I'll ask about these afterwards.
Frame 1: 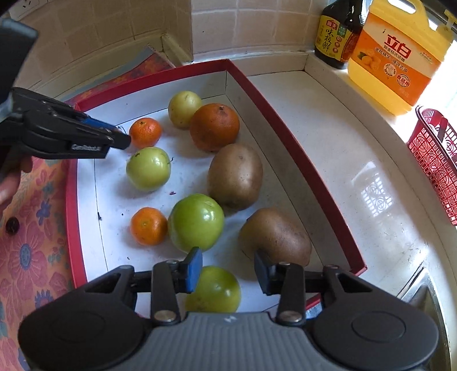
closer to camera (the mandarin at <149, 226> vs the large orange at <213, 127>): the mandarin
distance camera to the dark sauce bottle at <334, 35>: 28.6 cm
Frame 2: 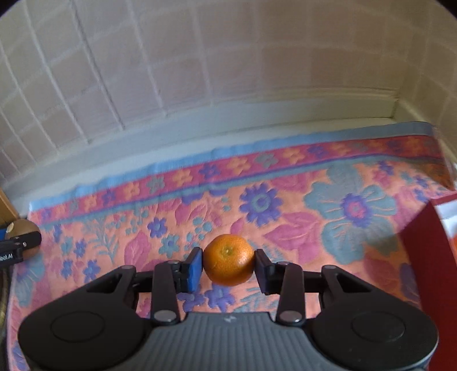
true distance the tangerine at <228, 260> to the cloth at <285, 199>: 14.2 cm
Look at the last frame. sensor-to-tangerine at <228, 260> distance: 11.8 cm
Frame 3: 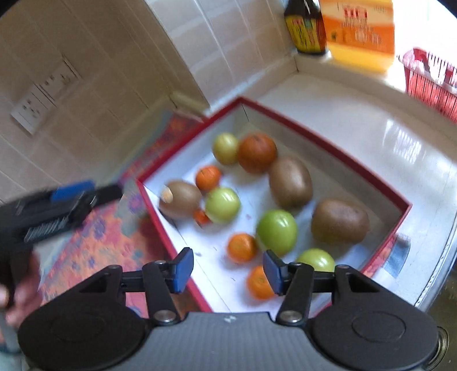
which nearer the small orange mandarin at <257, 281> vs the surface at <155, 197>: the small orange mandarin at <257, 281>
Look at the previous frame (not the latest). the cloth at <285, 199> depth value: 24.1 cm
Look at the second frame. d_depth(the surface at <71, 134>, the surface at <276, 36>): 5.7 cm
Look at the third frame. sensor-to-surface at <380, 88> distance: 29.9 cm
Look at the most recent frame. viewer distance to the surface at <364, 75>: 31.1 cm
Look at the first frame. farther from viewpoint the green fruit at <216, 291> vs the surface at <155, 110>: the surface at <155, 110>
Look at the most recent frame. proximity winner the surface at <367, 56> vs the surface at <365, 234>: the surface at <365, 234>
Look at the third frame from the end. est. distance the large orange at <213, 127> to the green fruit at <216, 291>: 16.3 cm
